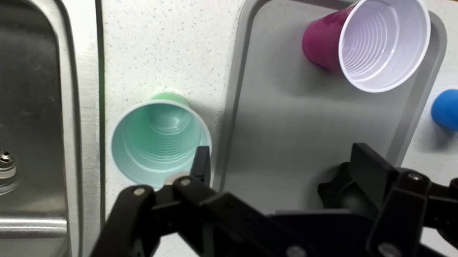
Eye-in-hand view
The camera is 35 cm above the counter.
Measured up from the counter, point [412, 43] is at 11 cm.
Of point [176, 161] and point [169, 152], point [169, 152] is lower.
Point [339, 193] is 6 cm above the counter.
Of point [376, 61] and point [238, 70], point [376, 61] is higher.
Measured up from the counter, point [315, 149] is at 0 cm.
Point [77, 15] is 0 cm above the counter.
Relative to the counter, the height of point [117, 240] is 28 cm.
